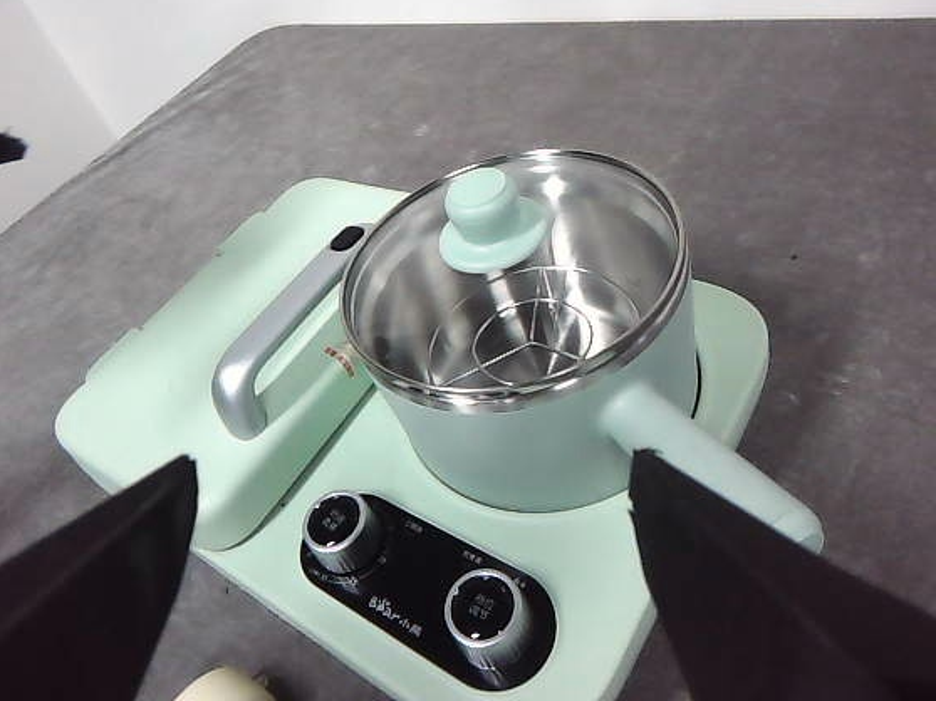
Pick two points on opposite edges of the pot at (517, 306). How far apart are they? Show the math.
Physical size ≈ 14.2 cm
Edges: (474, 499), (690, 276)
Size in the image = sqrt((690 - 474)^2 + (499 - 276)^2) = 310 px
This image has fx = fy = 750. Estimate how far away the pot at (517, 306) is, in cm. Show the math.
Depth = focal length * physical size / size in the image = 750 * 14.2 / 310 = 34.4 cm
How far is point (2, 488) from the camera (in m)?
0.564
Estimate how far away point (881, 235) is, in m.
0.472
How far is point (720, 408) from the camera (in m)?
0.360
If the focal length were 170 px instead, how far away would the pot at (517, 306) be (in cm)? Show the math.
Depth = focal length * physical size / size in the image = 170 * 14.2 / 310 = 7.8 cm
